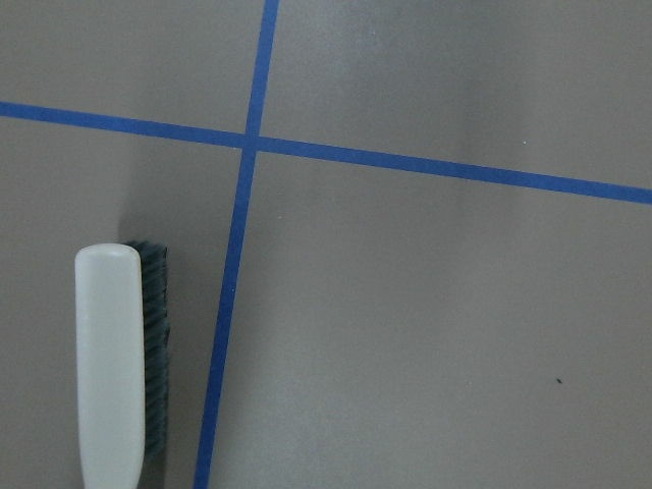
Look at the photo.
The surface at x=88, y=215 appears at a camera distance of 327 mm.
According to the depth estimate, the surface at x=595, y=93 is 324 mm from the camera.
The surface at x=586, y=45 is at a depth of 325 mm.
